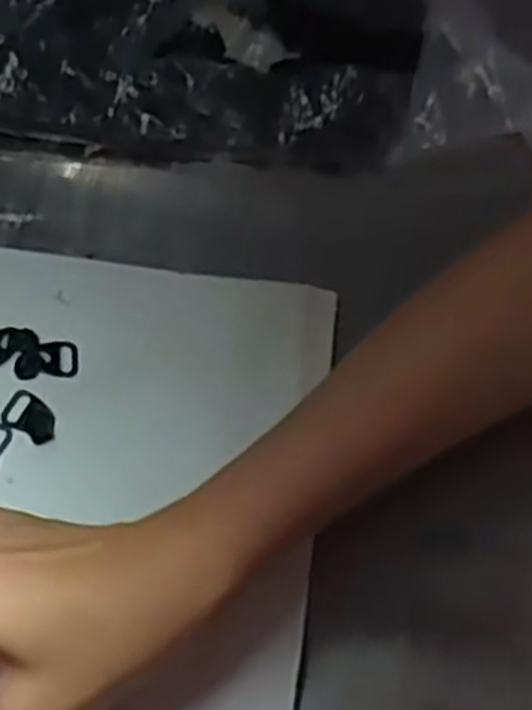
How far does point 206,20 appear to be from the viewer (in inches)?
18.68

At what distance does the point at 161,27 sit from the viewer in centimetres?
44.6

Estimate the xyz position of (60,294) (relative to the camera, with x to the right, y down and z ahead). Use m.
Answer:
(-0.088, -0.026, 0.403)

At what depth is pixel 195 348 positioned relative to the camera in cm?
39.7

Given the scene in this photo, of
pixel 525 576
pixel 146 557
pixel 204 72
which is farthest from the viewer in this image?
pixel 204 72

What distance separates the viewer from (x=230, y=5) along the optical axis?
18.54 inches

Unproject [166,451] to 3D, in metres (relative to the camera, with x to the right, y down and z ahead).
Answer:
(-0.040, 0.038, 0.385)

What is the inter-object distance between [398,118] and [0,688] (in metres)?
0.290

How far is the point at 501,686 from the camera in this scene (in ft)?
1.150

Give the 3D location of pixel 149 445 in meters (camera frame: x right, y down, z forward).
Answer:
(-0.047, 0.035, 0.385)

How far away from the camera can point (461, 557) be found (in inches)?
14.81

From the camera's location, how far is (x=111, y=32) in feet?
1.447

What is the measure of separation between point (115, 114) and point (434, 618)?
0.252 meters

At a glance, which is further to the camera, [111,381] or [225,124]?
[225,124]

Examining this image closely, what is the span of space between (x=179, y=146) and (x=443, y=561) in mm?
213

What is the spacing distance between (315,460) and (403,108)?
0.197 m

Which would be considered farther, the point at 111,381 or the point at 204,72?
the point at 204,72

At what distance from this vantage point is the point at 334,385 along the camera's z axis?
0.339 m

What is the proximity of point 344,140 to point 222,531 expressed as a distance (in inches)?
8.17

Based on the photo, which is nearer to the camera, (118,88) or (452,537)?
(452,537)

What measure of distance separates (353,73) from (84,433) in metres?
0.199

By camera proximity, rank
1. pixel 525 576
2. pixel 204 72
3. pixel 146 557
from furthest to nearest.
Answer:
1. pixel 204 72
2. pixel 525 576
3. pixel 146 557

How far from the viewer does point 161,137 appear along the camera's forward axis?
17.25 inches
